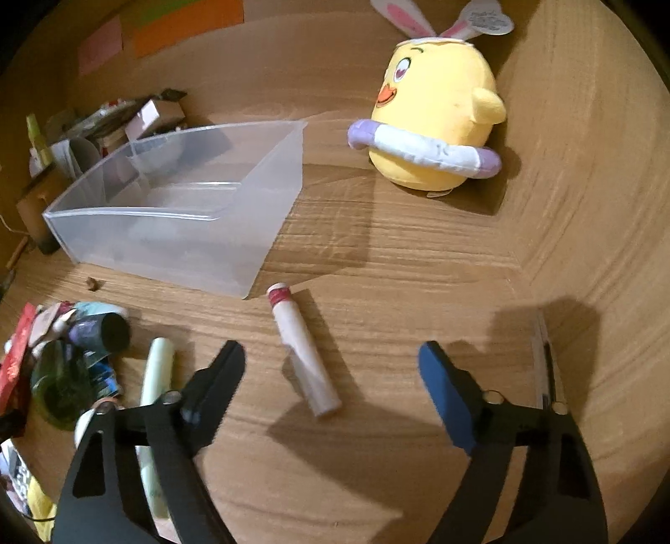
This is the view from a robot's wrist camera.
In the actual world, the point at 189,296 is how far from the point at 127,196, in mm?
About 226 mm, straight-line.
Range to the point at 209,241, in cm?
Depth: 12.8 cm.
